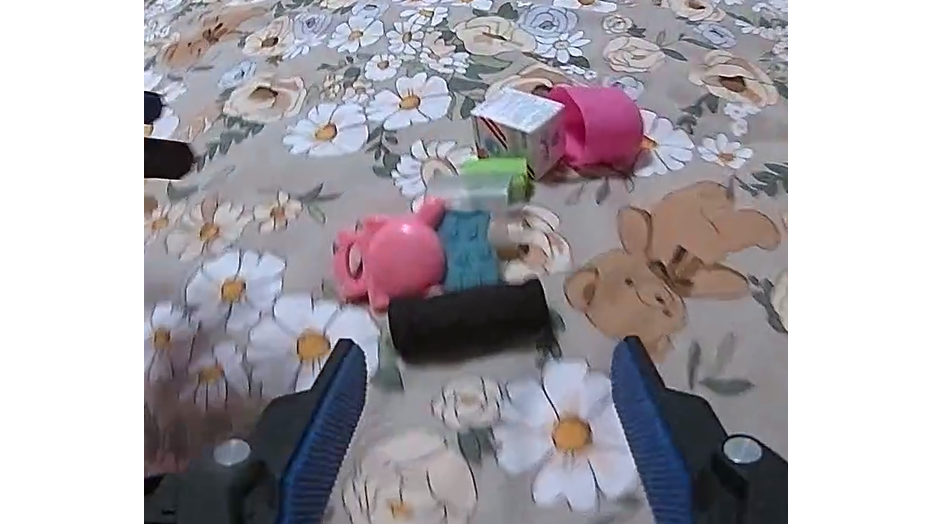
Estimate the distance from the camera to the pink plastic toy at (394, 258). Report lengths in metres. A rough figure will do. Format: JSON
{"estimate_m": 0.31}
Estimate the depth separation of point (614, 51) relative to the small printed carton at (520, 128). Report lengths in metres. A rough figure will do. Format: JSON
{"estimate_m": 0.12}
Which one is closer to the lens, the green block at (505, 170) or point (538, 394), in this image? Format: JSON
{"estimate": "point (538, 394)"}
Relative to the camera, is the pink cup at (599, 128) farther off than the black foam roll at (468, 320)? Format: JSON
{"estimate": true}
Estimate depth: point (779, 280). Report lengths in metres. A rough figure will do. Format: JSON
{"estimate_m": 0.29}
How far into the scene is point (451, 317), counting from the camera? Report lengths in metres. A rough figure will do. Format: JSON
{"estimate_m": 0.28}
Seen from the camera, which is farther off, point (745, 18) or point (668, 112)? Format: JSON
{"estimate": "point (745, 18)"}
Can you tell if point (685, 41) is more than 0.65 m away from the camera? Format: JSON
{"estimate": false}
